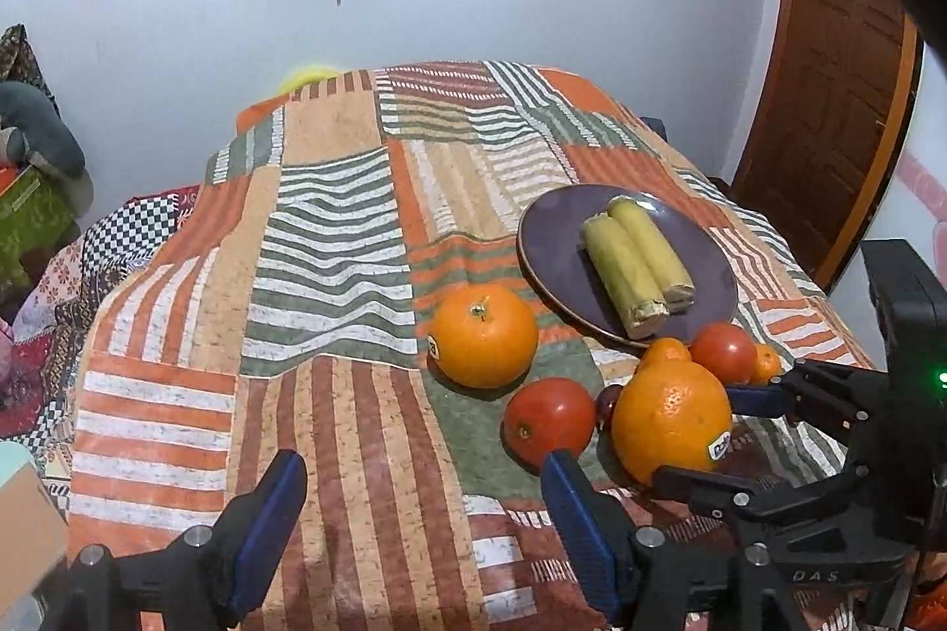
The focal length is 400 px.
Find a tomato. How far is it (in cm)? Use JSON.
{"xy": [549, 422], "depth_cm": 18.0}
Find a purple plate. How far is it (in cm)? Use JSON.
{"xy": [556, 277], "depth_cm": 27.4}
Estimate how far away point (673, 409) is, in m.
0.16
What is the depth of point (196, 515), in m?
0.17
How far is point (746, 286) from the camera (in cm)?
27.6
